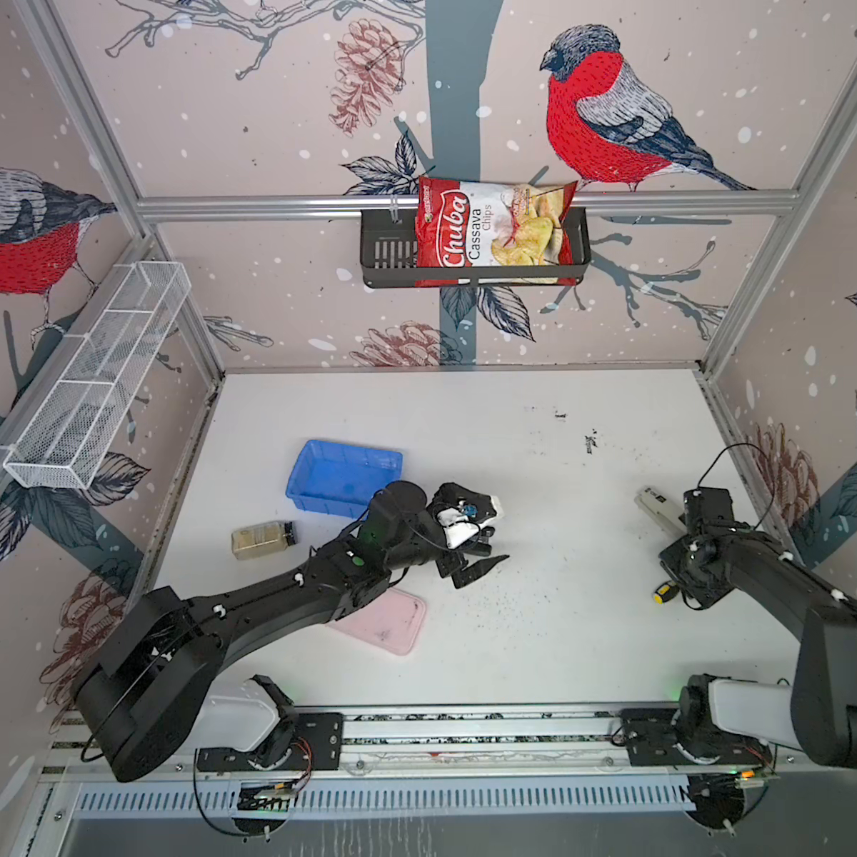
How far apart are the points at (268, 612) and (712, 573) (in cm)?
54.6
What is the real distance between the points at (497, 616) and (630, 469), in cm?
41.4
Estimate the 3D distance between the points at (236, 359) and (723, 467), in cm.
104.5
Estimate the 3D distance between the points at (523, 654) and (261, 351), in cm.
86.8
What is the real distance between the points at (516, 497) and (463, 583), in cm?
32.1
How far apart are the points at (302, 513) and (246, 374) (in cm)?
44.7
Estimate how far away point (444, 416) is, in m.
1.15
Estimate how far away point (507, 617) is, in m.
0.87
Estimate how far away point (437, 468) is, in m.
1.05
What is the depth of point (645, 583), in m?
0.89
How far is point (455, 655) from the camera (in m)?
0.83
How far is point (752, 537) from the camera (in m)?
0.66
